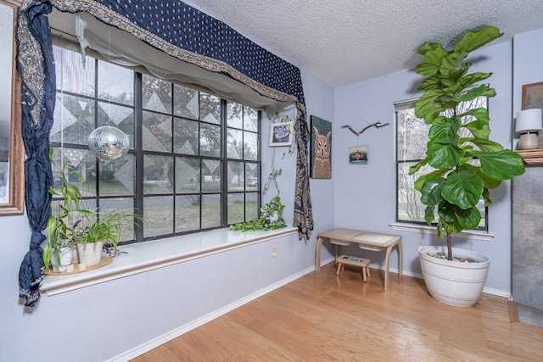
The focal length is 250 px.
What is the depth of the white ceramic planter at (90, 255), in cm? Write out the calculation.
Opposite edges: (76, 246), (103, 246)
Real size ~ 16.2 cm
Apparent size = 103 - 76 = 27 px
Distance = focal length * real size / apparent size = 250 * 16.2 / 27 = 150.0 cm
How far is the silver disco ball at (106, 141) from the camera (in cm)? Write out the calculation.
Opposite edges: (87, 143), (129, 143)
Real size ~ 25.9 cm
Apparent size = 129 - 87 = 42 px
Distance = focal length * real size / apparent size = 250 * 25.9 / 42 = 154.2 cm
